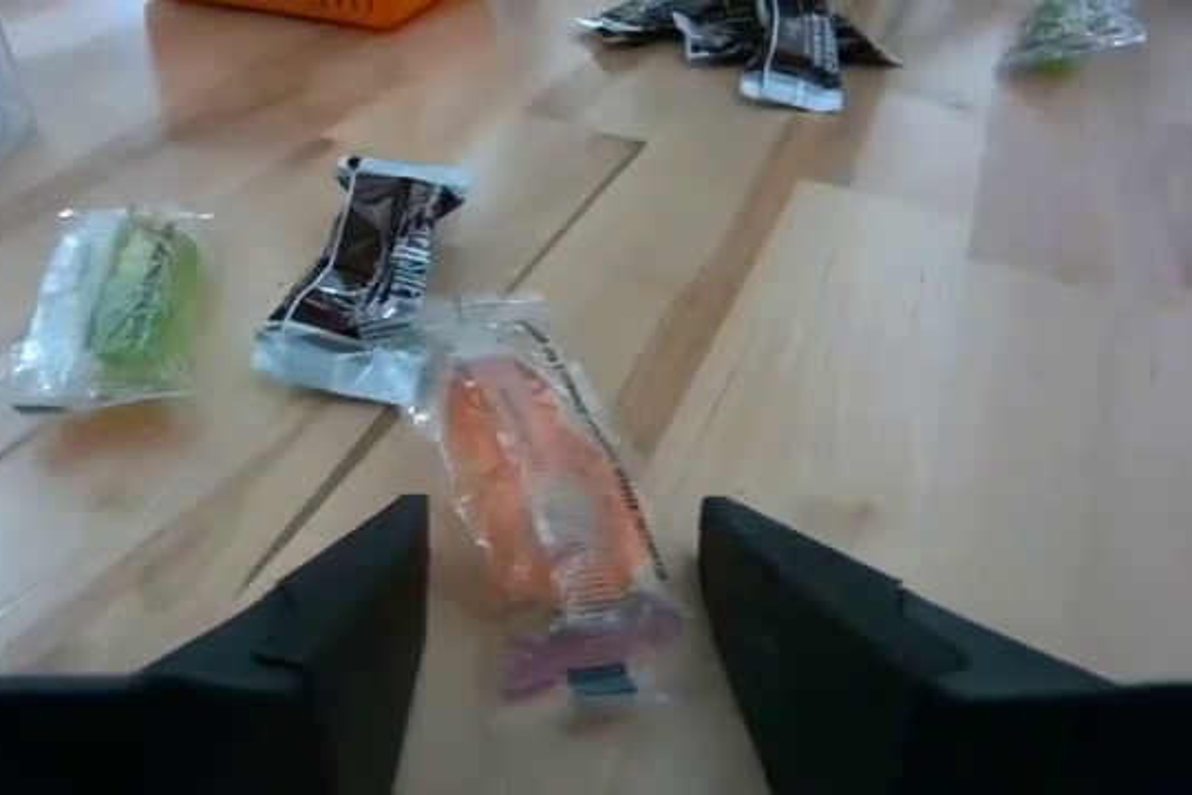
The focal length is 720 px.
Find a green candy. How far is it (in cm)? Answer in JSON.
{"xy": [122, 299], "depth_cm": 14.1}
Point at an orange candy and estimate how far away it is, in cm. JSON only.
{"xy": [530, 497], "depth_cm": 10.3}
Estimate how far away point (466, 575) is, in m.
0.11
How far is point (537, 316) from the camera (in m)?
0.15
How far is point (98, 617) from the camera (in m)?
0.10
